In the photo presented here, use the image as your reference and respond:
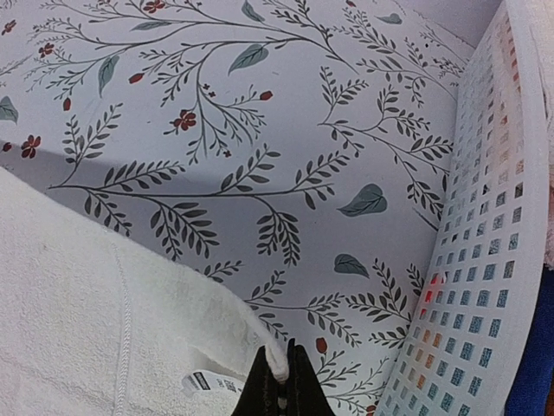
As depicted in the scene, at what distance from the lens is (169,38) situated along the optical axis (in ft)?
0.553

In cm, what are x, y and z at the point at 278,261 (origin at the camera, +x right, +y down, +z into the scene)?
(0.0, 3.0, 15.6)

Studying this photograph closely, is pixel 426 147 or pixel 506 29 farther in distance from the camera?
pixel 426 147

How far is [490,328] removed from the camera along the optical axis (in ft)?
0.252

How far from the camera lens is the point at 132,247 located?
0.142 m

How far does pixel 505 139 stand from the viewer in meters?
0.105

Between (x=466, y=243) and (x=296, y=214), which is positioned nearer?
(x=466, y=243)

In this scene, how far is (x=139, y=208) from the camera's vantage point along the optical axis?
0.148 metres

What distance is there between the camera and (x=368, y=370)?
15.3cm

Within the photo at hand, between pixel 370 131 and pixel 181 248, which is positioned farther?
pixel 370 131

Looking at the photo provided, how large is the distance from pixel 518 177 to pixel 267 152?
0.419 feet

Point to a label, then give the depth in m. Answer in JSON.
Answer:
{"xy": [209, 381], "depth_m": 0.133}

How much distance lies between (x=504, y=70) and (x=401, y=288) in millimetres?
140

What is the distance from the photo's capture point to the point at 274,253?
6.17 inches

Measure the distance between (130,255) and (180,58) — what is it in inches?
4.91

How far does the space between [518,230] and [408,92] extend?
145 mm

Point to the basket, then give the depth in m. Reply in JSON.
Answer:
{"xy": [485, 261], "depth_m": 0.099}

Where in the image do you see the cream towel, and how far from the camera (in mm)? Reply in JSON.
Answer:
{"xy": [105, 321], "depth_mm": 131}

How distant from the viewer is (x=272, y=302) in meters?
0.152

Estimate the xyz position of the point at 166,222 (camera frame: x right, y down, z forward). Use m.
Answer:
(-0.060, 0.009, 0.150)
